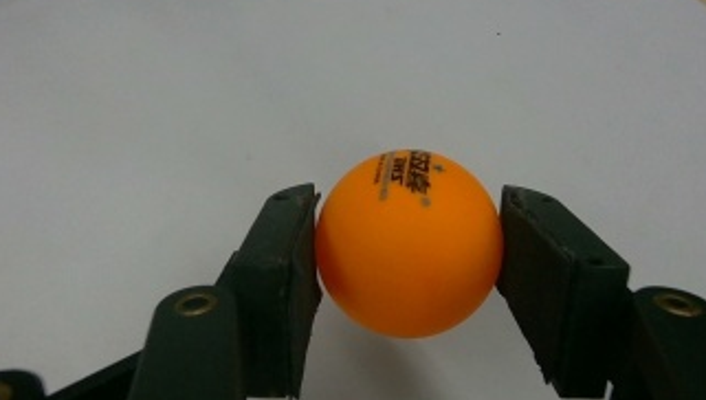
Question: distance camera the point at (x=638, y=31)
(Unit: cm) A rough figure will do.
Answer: 22 cm

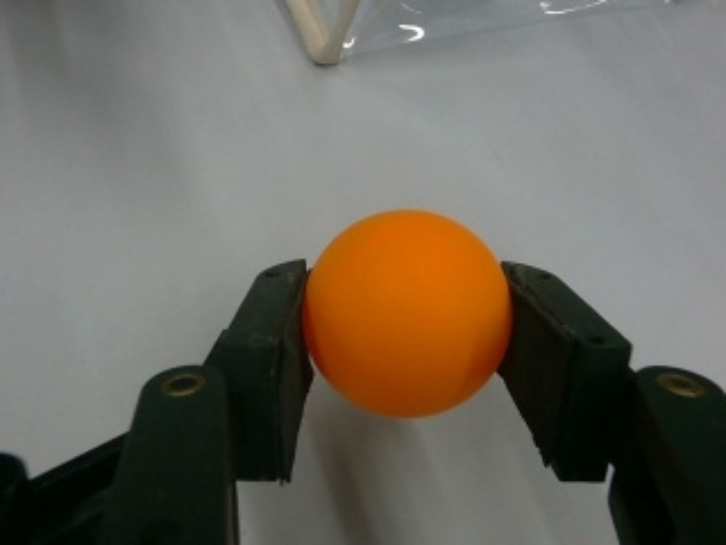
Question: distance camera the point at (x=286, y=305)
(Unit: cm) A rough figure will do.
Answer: 8 cm

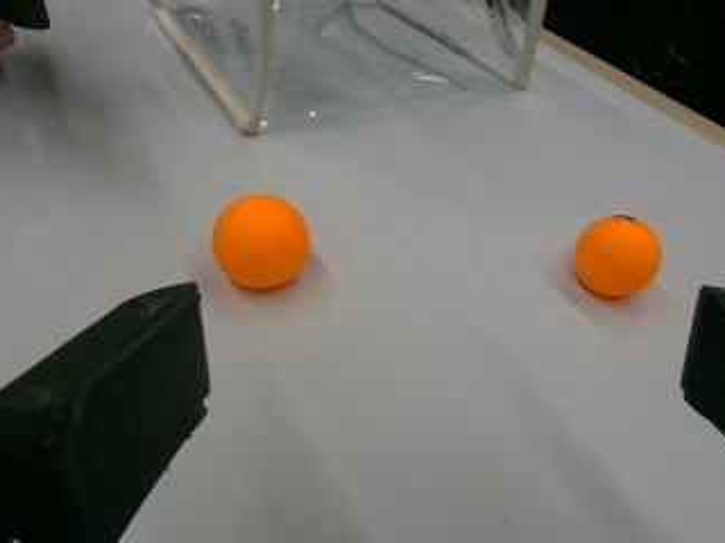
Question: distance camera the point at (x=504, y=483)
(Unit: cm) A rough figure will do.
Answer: 17 cm

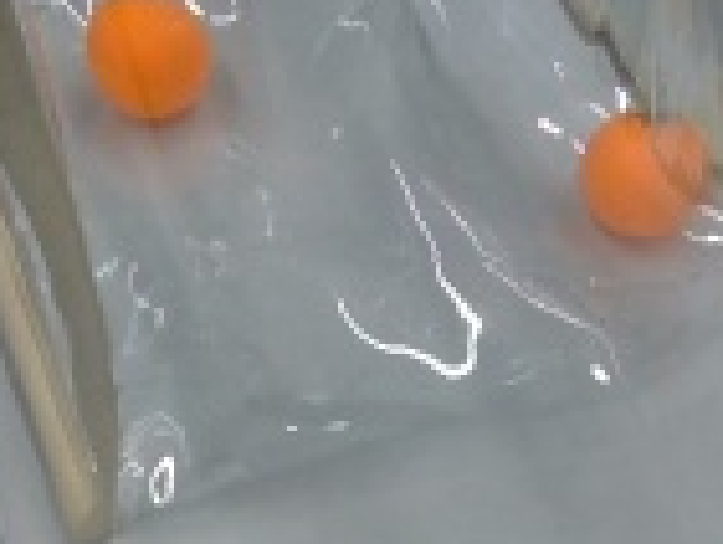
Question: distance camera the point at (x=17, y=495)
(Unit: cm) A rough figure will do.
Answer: 30 cm

